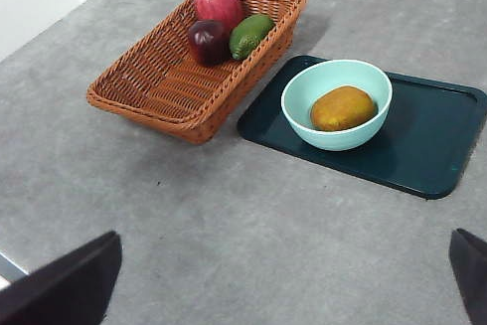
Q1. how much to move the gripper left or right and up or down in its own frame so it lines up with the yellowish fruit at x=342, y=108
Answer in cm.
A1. Right by 6.2 centimeters and down by 7.6 centimeters

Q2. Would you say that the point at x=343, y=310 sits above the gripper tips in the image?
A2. No

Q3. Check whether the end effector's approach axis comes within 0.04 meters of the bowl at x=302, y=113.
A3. No

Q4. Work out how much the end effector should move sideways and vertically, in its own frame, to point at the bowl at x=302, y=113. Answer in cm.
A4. Right by 2.0 centimeters and down by 8.9 centimeters

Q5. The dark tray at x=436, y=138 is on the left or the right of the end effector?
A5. Right

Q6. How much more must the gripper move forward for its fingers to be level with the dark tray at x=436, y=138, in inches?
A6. Roughly 13.7 inches

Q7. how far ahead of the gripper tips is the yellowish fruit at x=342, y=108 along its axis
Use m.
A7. Roughly 0.361 meters

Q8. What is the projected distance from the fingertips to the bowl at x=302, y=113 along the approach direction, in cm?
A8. Roughly 38.4 centimeters

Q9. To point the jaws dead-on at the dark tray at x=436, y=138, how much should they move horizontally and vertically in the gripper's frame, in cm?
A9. Right by 16.4 centimeters and down by 10.6 centimeters

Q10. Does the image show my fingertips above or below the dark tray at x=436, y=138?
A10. Below

